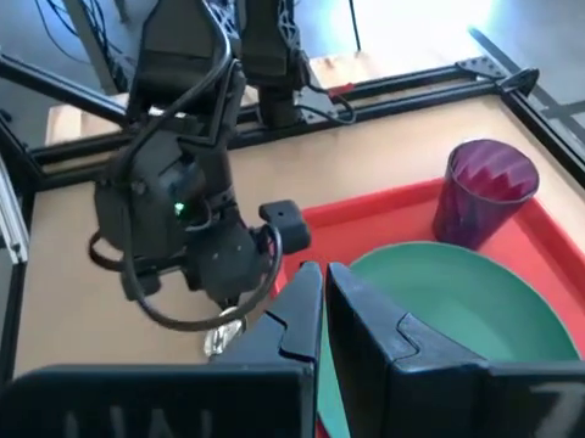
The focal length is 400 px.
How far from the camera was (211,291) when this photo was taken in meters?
0.324

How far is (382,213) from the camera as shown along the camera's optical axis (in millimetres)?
510

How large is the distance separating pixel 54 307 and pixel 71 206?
14.9cm

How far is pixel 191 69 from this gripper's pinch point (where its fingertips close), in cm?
23.0

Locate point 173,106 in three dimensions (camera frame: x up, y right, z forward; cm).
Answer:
(7.7, -8.1, 27.2)

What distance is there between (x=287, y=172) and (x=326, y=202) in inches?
3.00

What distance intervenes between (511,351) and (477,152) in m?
0.206

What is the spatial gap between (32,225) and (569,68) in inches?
99.95

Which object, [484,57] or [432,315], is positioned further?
[484,57]

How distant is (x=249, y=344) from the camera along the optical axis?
2.51 inches

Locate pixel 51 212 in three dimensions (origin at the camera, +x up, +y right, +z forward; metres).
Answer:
(0.009, -0.325, 0.534)

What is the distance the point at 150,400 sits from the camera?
0.035 m

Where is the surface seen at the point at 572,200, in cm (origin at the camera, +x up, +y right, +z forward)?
(2.5, 36.8, 51.7)

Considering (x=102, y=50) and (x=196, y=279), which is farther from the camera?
(x=102, y=50)

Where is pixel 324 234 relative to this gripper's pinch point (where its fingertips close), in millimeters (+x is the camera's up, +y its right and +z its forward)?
(0, 29, 384)

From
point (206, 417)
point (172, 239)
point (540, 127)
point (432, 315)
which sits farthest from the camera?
point (540, 127)

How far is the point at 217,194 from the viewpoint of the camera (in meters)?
0.336

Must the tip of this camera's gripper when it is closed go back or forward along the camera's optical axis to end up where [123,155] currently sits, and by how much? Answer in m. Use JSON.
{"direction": "forward", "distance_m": 0.139}

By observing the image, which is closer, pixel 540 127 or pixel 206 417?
pixel 206 417

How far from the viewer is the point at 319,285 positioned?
90 millimetres

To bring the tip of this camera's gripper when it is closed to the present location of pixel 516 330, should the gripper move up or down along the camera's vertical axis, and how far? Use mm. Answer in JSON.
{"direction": "down", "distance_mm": 95}

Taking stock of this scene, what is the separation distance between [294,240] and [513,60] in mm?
2319

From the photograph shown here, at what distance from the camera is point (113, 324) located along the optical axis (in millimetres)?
437

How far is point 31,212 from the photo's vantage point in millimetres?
532

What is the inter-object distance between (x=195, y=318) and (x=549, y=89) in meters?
2.248

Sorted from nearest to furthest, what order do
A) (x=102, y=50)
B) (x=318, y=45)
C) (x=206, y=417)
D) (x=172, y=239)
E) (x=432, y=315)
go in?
(x=206, y=417)
(x=172, y=239)
(x=432, y=315)
(x=102, y=50)
(x=318, y=45)

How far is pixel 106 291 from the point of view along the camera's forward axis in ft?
1.510
